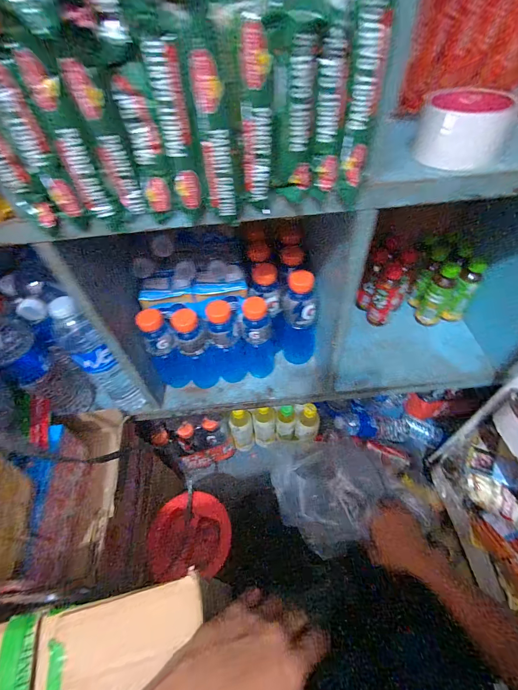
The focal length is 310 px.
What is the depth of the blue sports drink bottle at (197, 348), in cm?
56.3
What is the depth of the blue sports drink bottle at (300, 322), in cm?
59.2
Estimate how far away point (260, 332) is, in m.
0.543
